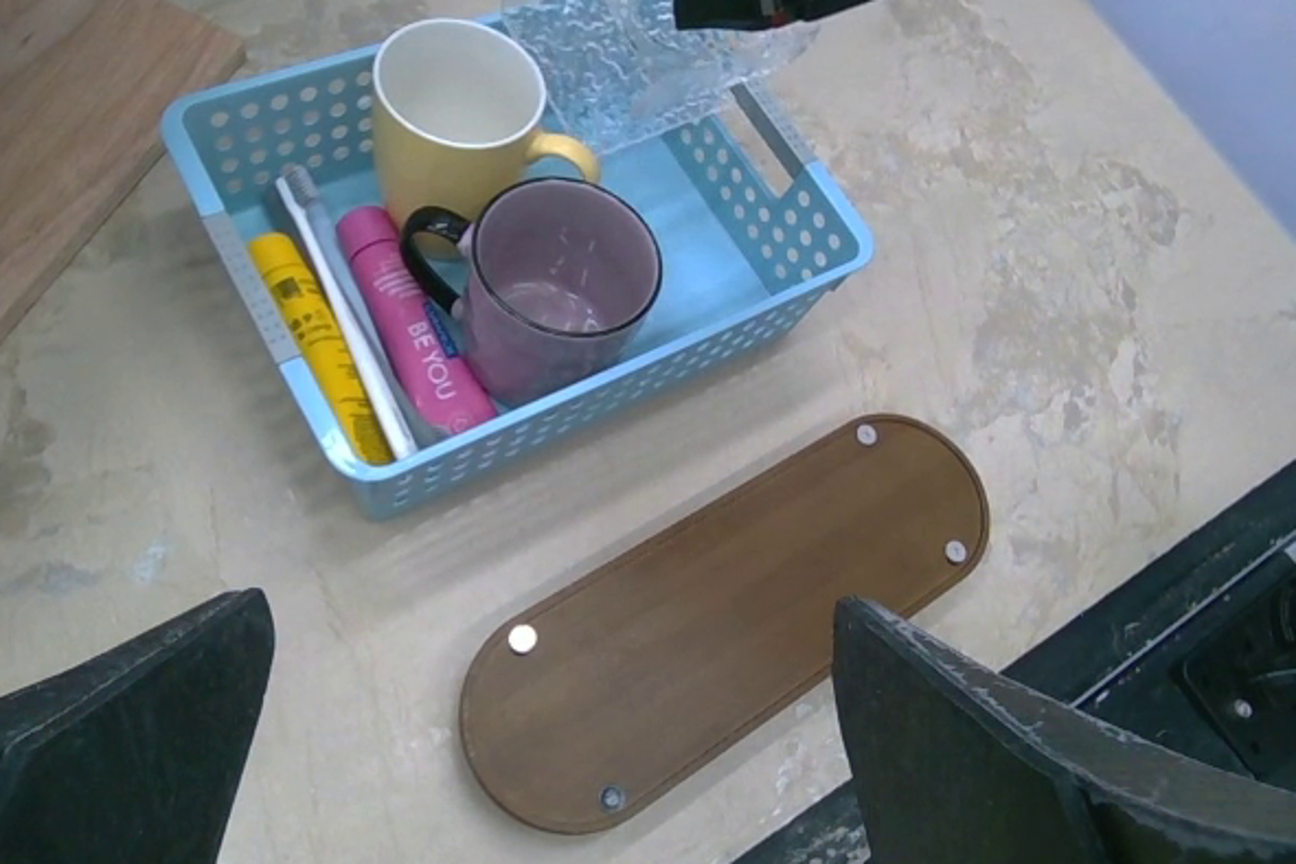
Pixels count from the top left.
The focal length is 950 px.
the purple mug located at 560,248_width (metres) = 0.102
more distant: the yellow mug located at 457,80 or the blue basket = blue basket
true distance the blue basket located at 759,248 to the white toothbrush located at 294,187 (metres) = 0.259
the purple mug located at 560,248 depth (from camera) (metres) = 0.470
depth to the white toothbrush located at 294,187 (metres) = 0.484
